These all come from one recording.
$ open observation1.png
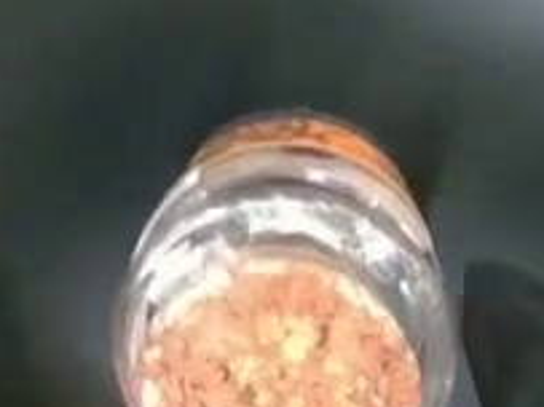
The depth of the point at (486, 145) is 14 centimeters.
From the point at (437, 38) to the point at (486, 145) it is 2 centimeters.
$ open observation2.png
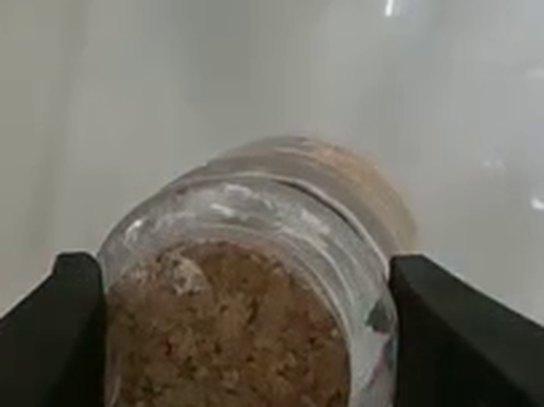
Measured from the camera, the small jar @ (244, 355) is 9 centimeters away.
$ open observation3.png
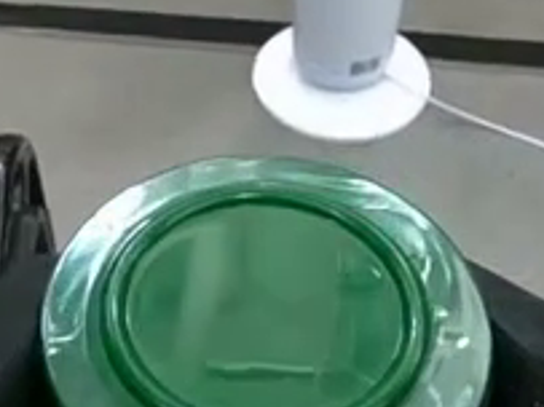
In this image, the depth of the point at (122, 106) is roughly 147 centimeters.
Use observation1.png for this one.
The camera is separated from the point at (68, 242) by 15 centimeters.
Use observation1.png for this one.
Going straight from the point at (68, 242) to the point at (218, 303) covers 7 centimeters.
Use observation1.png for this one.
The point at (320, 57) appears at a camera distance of 14 centimeters.
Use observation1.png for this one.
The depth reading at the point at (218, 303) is 9 centimeters.
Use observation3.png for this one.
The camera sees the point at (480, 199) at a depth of 137 centimeters.
